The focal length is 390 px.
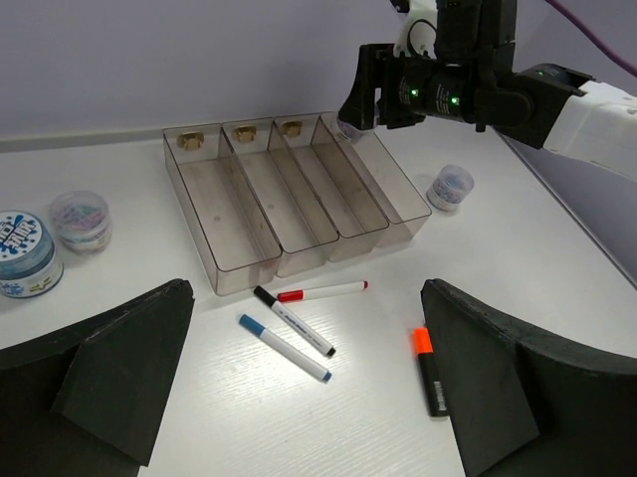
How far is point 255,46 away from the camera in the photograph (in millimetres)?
569

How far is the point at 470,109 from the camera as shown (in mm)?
387

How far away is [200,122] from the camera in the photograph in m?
0.638

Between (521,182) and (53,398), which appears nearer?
(53,398)

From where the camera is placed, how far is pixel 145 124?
598 millimetres

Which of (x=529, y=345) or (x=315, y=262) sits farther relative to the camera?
(x=315, y=262)

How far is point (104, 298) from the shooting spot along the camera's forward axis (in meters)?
0.424

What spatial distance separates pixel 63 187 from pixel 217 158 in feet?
0.668

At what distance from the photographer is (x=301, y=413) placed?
410 millimetres

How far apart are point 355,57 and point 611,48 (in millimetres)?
459

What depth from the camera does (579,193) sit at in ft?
2.554

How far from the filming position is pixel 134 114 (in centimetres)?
57.7

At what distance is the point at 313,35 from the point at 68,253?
459 mm

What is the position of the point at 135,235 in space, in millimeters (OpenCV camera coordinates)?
(-229, -11, 479)

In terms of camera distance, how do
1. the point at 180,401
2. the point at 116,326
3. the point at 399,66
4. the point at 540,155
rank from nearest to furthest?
the point at 116,326, the point at 180,401, the point at 399,66, the point at 540,155

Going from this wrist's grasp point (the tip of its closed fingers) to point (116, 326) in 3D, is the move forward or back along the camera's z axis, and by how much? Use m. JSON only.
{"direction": "back", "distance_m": 0.051}

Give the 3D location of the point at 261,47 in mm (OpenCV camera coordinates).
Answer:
(-89, -293, 574)

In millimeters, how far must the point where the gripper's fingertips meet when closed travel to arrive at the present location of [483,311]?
67

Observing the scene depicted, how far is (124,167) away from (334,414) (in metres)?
0.423

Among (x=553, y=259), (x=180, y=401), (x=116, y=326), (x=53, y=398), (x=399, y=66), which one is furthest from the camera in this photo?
(x=553, y=259)

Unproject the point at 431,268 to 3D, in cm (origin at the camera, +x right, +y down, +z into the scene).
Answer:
(16.3, 3.6, 57.5)

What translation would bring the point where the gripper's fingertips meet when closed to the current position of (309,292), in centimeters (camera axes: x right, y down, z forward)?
(-1.0, 4.5, 34.1)

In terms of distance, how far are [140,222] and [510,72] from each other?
1.472 feet

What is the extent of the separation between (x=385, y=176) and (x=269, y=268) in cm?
25.9

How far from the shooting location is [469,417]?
10.6 cm

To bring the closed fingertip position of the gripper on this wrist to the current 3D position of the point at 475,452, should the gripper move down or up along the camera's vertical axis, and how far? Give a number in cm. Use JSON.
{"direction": "down", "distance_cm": 3.9}
